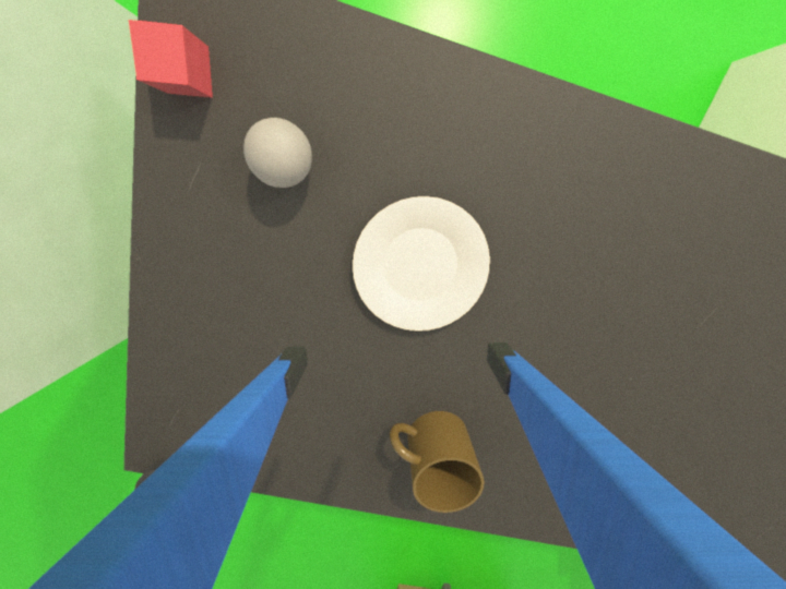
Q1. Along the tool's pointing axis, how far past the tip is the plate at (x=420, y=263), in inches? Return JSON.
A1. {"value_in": 9.6}

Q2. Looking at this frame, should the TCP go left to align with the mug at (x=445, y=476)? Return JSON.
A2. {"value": false}

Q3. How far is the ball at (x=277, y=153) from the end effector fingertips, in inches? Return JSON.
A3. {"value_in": 8.8}

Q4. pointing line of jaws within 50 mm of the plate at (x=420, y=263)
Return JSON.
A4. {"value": true}

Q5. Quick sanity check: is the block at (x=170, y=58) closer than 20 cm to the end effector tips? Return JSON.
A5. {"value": false}

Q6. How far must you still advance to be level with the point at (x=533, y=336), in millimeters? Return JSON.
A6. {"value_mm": 252}

